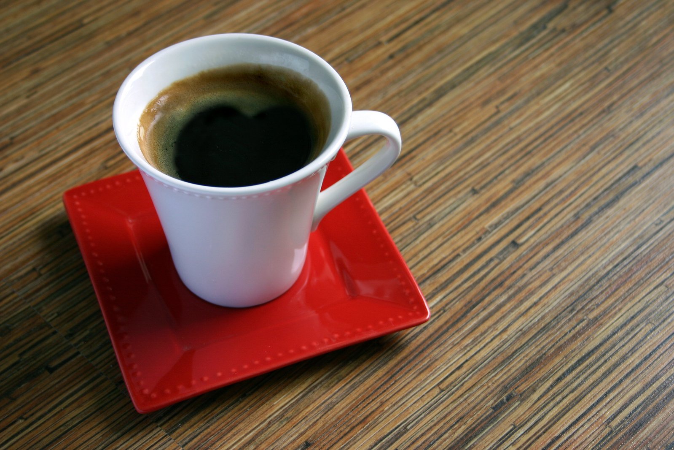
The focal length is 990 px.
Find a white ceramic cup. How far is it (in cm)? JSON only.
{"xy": [258, 214], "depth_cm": 34.8}
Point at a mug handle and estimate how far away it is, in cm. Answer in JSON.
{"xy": [366, 167], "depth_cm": 38.2}
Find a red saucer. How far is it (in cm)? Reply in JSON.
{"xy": [225, 337], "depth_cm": 38.6}
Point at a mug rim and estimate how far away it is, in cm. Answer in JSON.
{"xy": [250, 189], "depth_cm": 33.3}
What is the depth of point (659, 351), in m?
0.403
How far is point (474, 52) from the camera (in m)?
0.510
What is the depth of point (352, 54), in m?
0.506
